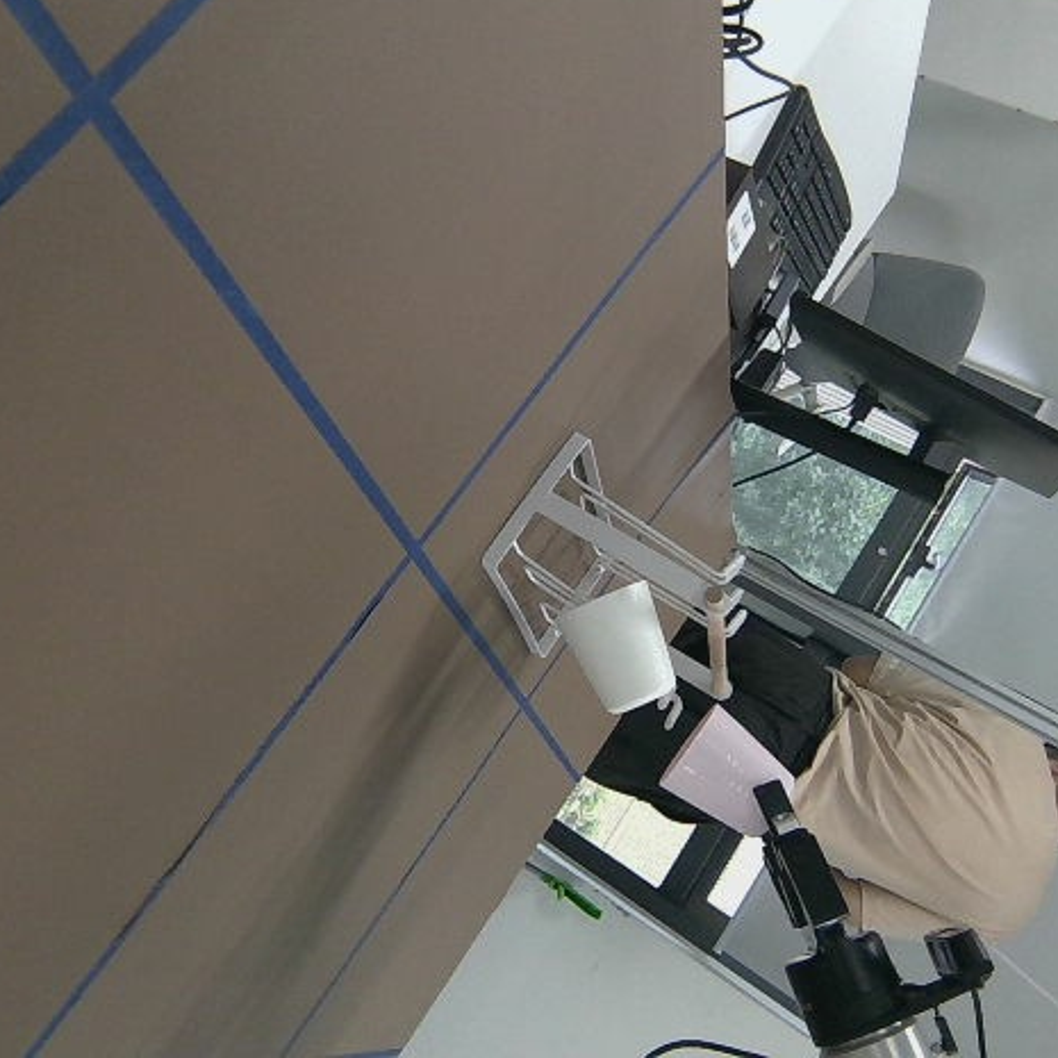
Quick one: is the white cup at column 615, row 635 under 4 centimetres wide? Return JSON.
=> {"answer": false}
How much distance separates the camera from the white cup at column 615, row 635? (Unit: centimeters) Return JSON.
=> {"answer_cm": 77.0}
